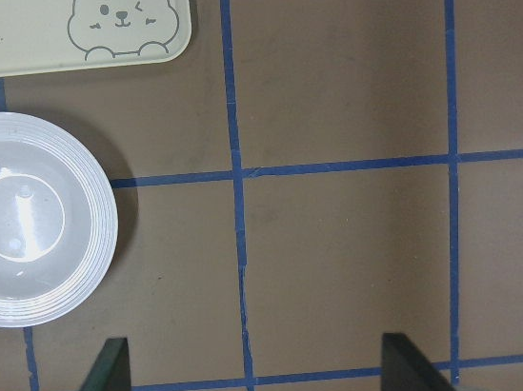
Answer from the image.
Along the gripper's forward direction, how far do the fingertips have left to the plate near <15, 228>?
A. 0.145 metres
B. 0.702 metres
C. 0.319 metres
C
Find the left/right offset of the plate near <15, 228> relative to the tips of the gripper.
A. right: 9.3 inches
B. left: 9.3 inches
B
